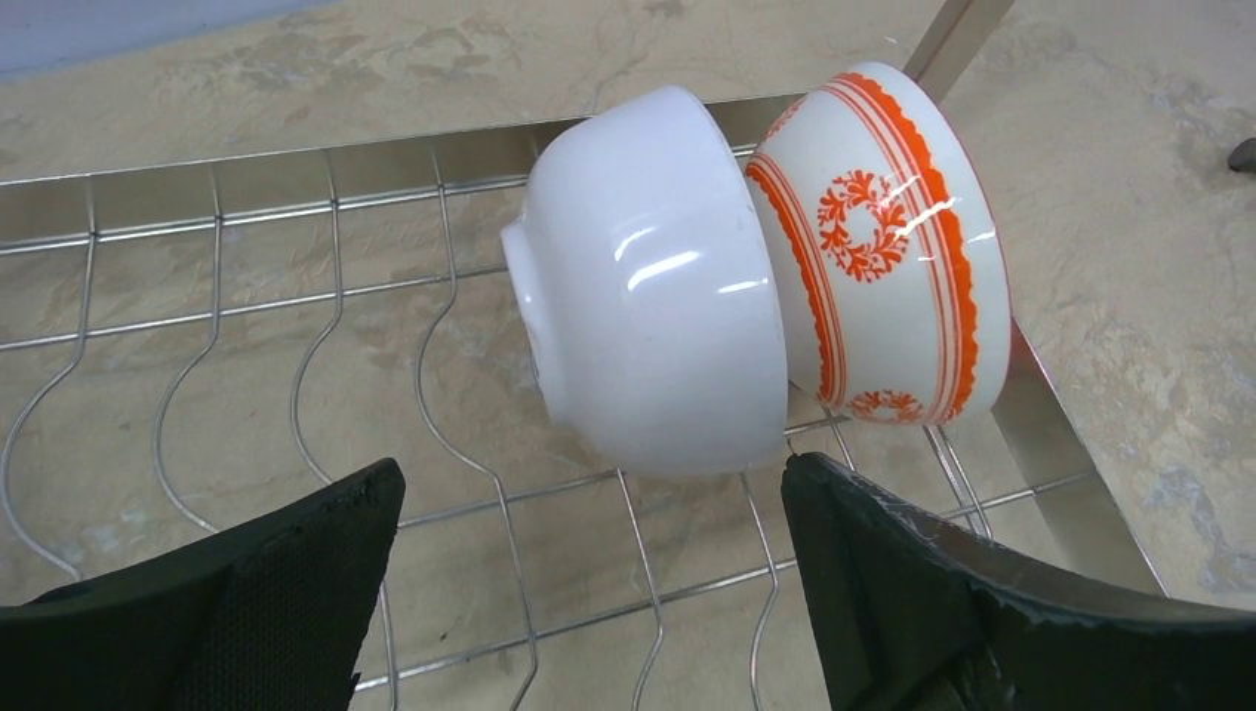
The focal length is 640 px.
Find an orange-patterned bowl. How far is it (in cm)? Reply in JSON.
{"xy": [861, 177], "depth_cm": 15.3}
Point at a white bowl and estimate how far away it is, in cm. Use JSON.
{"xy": [639, 265], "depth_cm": 14.1}
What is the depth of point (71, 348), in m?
0.243
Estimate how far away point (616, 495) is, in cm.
24.7
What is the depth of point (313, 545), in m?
0.107
